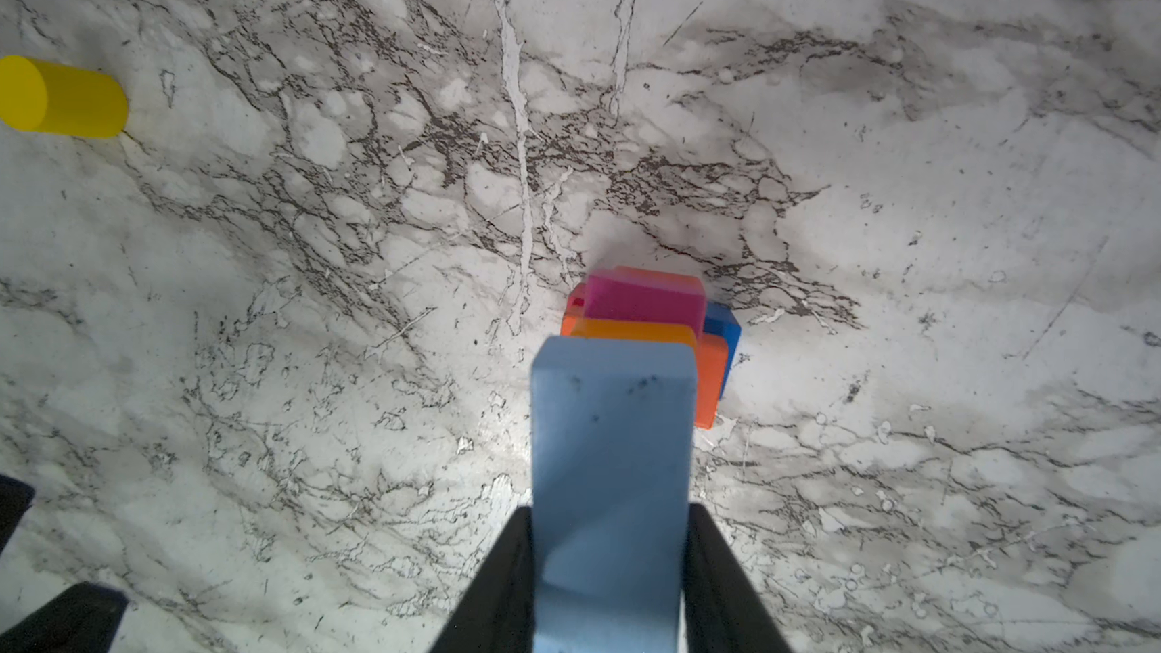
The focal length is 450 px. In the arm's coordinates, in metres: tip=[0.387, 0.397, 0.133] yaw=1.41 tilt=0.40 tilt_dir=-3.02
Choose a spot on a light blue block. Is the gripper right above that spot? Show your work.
Light blue block: pixel (611, 444)
Spot straight below the gripper: (606, 530)
Offset right in the image: about 0.002 m
Offset up in the image: about 0.023 m
Image right, in the arm's axes = (cos(yaw), sin(yaw)) = (cos(1.41), sin(1.41)) = (0.160, 0.987)
Image up, in the arm's axes = (-sin(yaw), cos(yaw)) = (-0.987, 0.160)
Move = offset right * image right + offset up * image up = 0.002 * (0.160, 0.987) + 0.023 * (-0.987, 0.160) = (-0.022, 0.006) m
Goal = tip + move = (0.387, 0.397) + (-0.022, 0.006) = (0.365, 0.403) m
Distance to move = sqrt((-0.022)^2 + 0.006^2) = 0.023 m
Lined up (within 0.02 m)? 0.023 >= 0.02, so no
